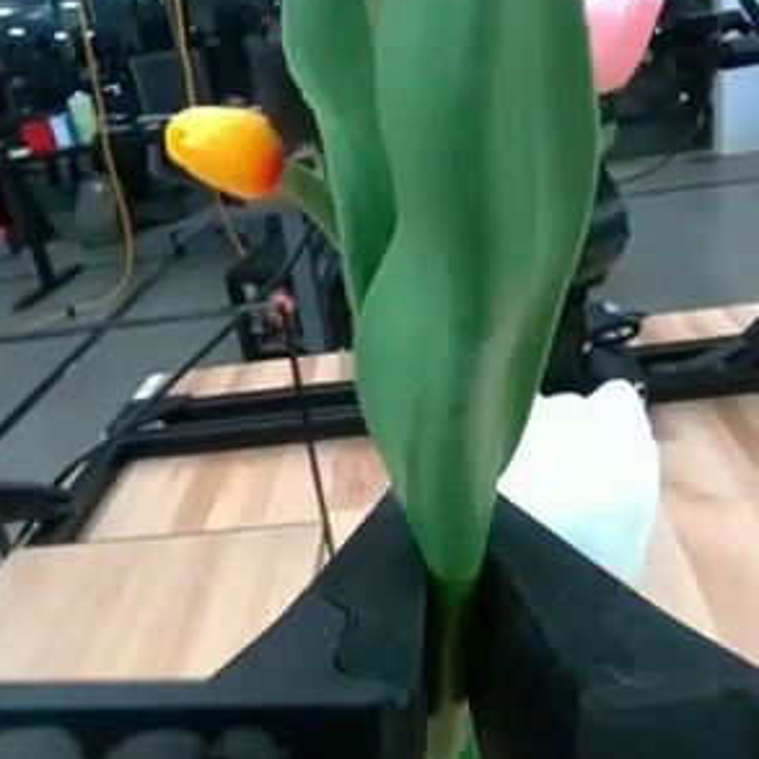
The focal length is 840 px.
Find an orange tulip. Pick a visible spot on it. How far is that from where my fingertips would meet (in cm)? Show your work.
Where the fingertips would meet: at (448, 522), depth ≈ 11.0 cm
Orange tulip: at (224, 146), depth ≈ 29.9 cm
Forward = object depth - fingertip depth = 29.9 - 11.0 = 18.9 cm
Right of the fingertips ≈ -6.2 cm
Down from the fingertips ≈ -10.1 cm
Total distance = √(forward² + right² + down²) = √(18.9² + (-6.2)² + (-10.1)²) = 22.3 cm
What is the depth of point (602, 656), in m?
0.062
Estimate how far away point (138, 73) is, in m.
4.299
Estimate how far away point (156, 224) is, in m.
4.586
